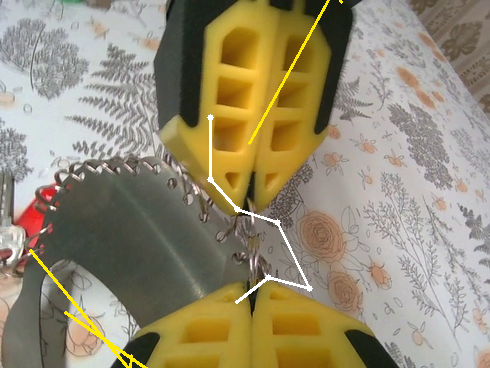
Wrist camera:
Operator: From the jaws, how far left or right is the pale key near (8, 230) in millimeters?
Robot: 121 mm left
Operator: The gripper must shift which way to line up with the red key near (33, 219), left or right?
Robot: left
